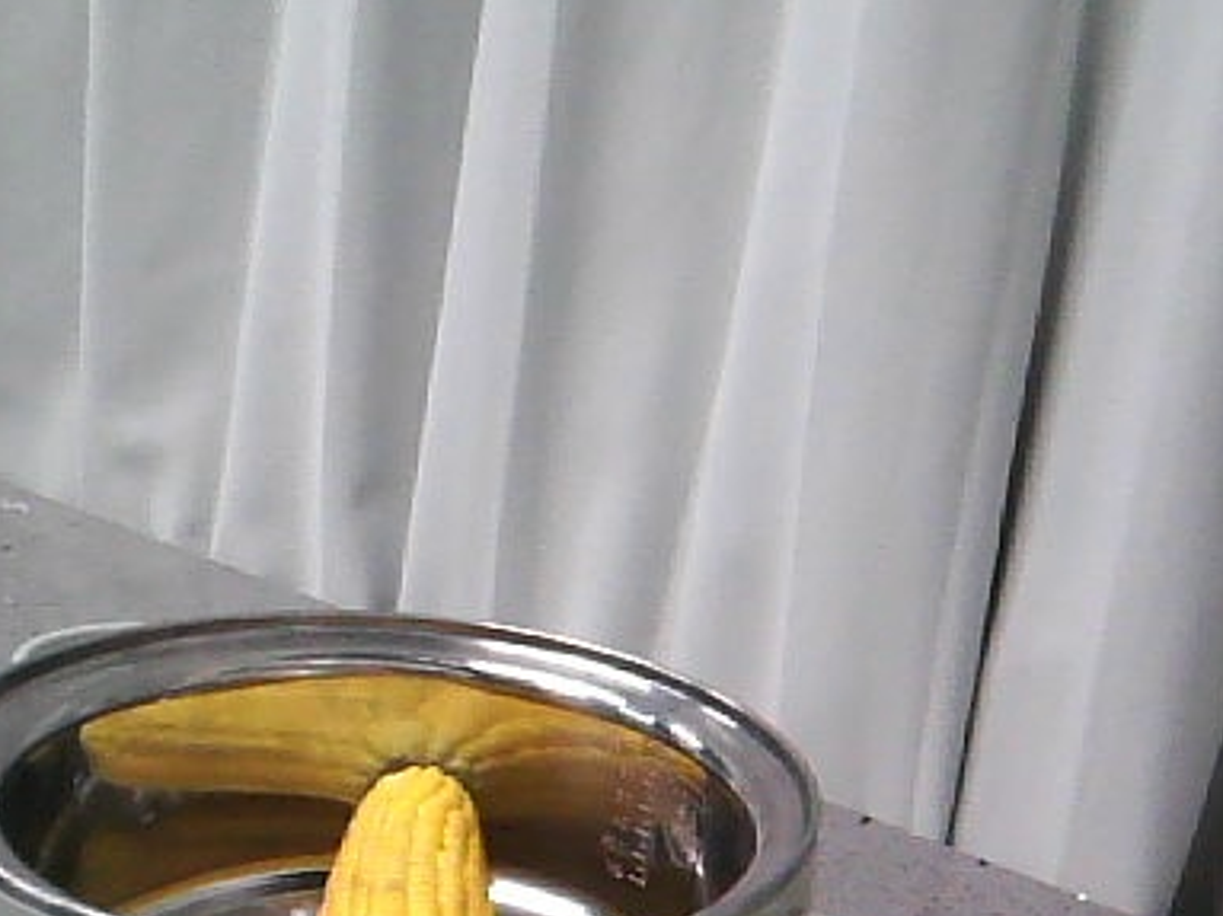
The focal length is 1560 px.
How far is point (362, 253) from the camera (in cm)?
88.8
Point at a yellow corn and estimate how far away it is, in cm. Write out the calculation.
Position in the image: (403, 863)
Opposite edges: (333, 861), (486, 861)
Apparent span = 486 - 333 = 153 px
Physical span ≈ 4.4 cm
Depth = focal length × physical span / apparent span = 1560 × 4.4 / 153 = 44.9 cm
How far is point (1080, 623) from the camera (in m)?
0.725
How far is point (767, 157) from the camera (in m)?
0.756
